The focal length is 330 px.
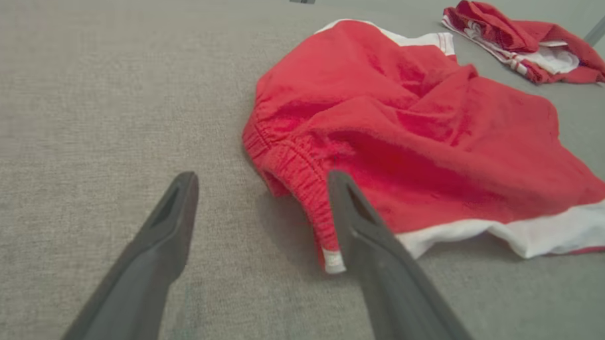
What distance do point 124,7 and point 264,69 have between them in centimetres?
15.7

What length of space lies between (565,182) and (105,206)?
0.296 metres

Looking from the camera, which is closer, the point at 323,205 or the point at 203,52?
the point at 323,205

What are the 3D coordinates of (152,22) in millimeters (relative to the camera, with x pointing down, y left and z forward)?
(-135, 138, 279)

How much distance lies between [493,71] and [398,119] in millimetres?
258

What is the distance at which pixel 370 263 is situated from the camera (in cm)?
7.5

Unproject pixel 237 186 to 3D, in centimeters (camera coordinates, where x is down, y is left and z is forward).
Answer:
(0.9, 3.8, 18.8)

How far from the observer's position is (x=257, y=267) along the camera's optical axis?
0.543 ft

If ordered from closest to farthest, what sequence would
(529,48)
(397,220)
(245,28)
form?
(397,220) → (245,28) → (529,48)

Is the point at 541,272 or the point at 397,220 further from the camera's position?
the point at 541,272

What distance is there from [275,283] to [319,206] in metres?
0.053

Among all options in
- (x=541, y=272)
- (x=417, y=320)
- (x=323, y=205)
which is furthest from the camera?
(x=541, y=272)

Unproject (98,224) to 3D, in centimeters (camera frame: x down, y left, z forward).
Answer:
(2.7, 10.0, 15.1)

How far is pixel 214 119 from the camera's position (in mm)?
214

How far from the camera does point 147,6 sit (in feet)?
0.984

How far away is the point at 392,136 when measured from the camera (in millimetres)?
158

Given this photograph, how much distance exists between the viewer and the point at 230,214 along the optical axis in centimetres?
17.7

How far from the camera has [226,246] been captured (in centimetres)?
16.6

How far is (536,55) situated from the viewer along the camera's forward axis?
17.46 inches

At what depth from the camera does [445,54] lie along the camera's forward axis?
14.35 inches

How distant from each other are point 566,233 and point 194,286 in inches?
9.44

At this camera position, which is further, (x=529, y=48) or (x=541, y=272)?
(x=529, y=48)

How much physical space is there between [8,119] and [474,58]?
1.518 ft
